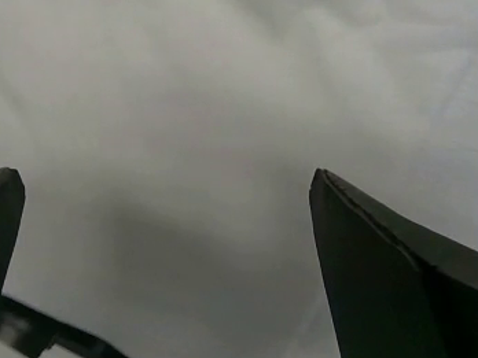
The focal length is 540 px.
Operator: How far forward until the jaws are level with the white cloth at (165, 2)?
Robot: Something like 92mm.
